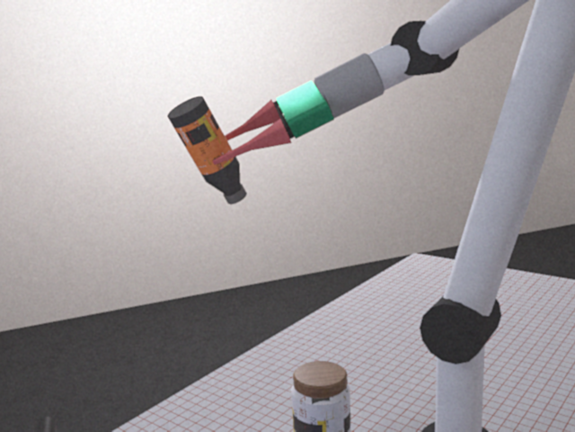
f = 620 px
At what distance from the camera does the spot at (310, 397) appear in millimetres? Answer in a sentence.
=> It's about 667 millimeters away.
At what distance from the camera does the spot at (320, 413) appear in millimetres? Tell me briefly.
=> Somewhere near 665 millimeters.
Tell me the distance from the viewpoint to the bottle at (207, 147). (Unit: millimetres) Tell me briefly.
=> Around 784 millimeters.
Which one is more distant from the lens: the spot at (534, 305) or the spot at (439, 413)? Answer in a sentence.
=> My answer is the spot at (534, 305).
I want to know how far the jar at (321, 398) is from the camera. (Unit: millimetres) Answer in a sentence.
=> The camera is 665 millimeters from the jar at (321, 398).
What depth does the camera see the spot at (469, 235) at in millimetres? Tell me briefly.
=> Close to 628 millimeters.
